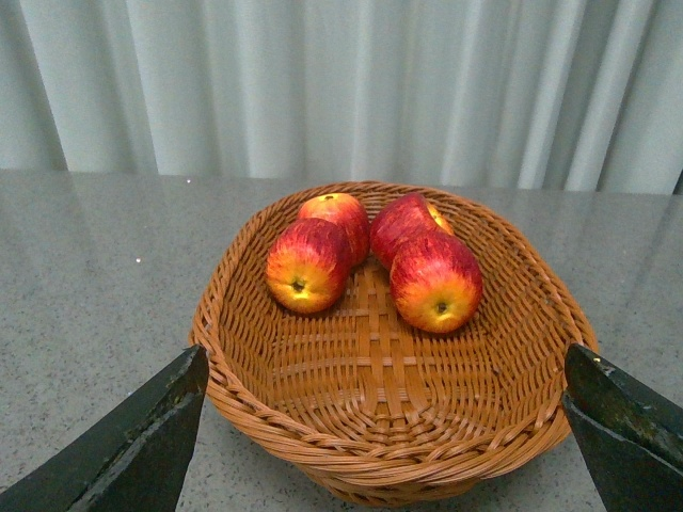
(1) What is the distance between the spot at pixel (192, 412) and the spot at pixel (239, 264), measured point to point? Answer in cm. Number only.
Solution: 22.5
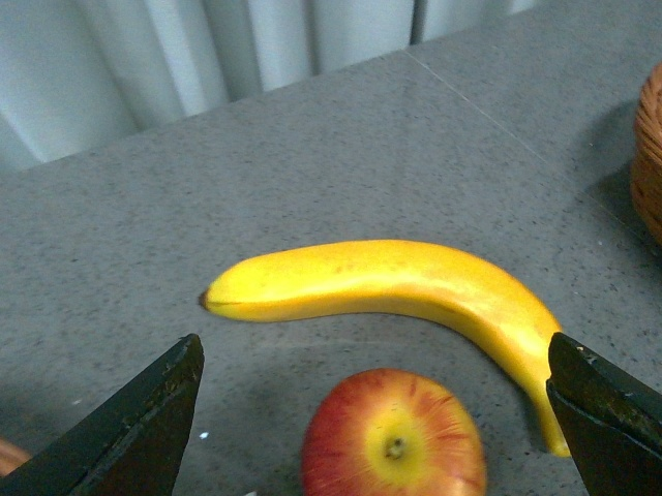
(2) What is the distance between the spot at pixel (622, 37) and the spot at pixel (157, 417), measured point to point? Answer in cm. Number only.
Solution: 51.3
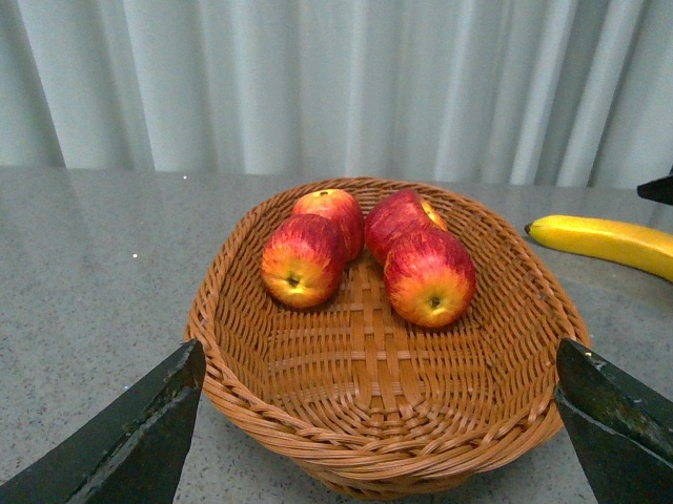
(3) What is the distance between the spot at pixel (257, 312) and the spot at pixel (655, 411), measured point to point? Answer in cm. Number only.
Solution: 26.2
